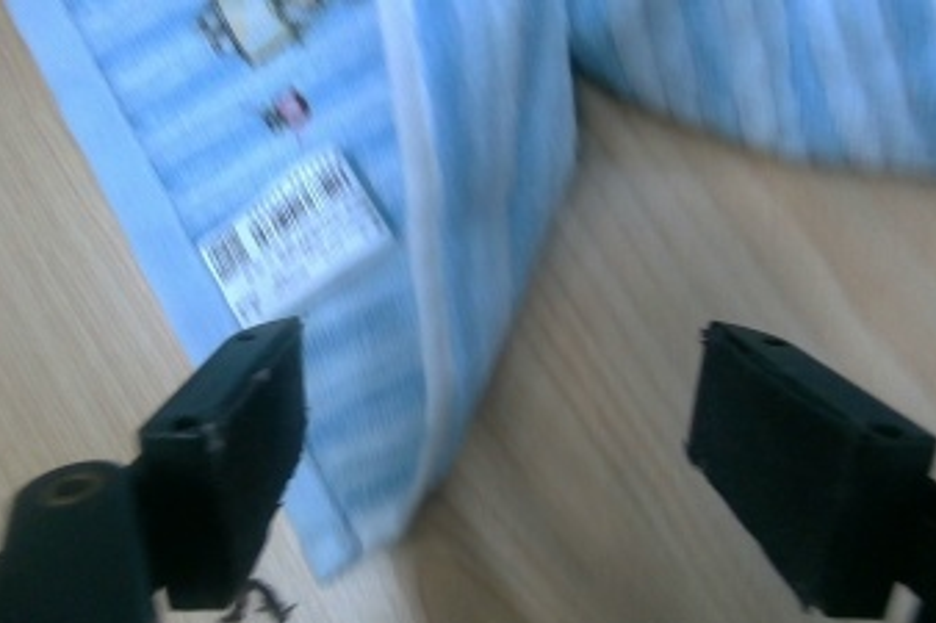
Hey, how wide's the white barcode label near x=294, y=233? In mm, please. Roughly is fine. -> 27
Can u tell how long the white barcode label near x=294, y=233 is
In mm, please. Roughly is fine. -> 41
